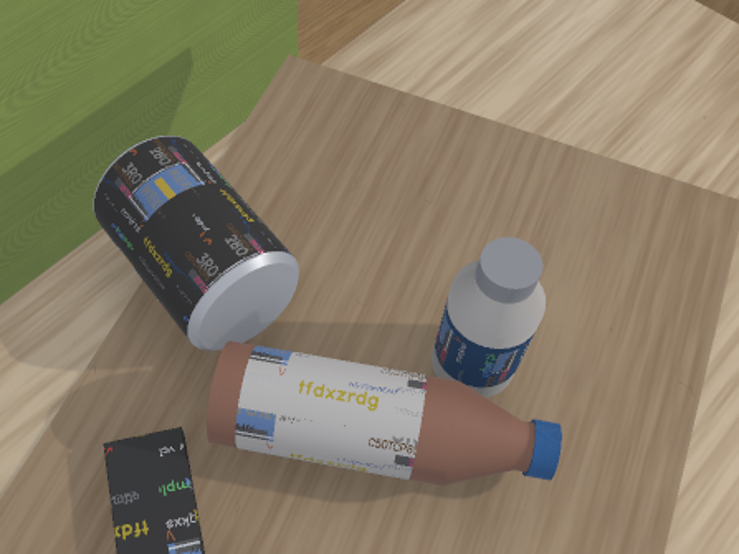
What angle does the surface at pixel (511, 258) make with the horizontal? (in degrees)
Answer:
0
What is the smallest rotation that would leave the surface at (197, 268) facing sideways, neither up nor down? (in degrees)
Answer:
61
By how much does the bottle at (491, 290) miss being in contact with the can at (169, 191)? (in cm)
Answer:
8.4
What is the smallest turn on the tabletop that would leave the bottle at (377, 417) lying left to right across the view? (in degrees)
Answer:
9
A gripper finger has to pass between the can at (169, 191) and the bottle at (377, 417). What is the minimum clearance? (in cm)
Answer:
1.1
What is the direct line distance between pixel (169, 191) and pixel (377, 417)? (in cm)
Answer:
16.7
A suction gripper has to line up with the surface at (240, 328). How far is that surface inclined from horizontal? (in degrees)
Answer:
90
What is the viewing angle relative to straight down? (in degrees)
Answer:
34
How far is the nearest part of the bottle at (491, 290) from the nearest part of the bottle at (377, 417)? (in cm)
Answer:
1.0
